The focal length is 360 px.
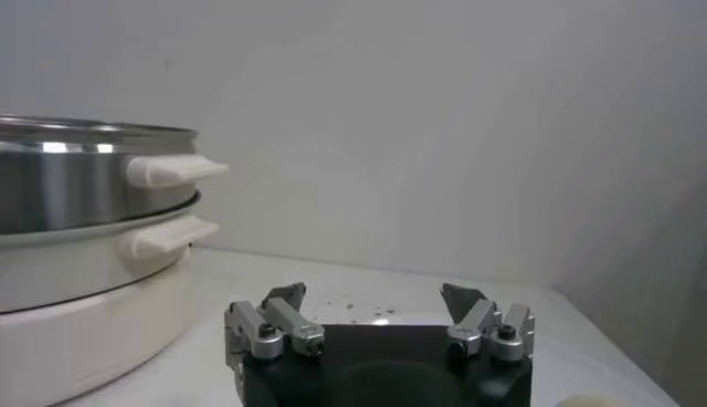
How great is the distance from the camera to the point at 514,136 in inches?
22.49

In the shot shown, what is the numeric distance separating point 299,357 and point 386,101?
506 millimetres

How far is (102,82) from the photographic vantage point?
65.5cm

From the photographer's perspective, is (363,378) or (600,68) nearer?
(363,378)

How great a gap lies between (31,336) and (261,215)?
40.8 cm

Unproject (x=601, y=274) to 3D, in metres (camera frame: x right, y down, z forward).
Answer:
(0.406, 0.116, 0.597)

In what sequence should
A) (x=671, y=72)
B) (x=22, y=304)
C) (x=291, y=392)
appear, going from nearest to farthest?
(x=291, y=392) → (x=22, y=304) → (x=671, y=72)

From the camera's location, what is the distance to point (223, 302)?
1.576ft

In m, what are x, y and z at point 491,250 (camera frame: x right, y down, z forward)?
(0.226, 0.077, 0.612)

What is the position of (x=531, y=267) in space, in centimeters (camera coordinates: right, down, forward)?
(29.5, 10.5, 60.9)

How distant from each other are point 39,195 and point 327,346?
0.770ft

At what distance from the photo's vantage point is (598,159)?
0.562 m

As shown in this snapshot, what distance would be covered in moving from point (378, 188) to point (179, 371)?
15.32 inches

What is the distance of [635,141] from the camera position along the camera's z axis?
1.802ft

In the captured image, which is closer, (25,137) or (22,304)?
(25,137)

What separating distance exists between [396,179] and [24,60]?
722mm

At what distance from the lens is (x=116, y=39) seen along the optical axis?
63.7 centimetres

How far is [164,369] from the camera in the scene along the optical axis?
34.4 centimetres

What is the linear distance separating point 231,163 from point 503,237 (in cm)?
48.8

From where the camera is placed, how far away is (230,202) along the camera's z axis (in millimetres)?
658

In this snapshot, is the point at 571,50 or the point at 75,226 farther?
the point at 571,50

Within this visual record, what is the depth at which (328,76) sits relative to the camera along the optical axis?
596 mm

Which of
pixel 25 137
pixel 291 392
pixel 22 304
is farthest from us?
pixel 22 304
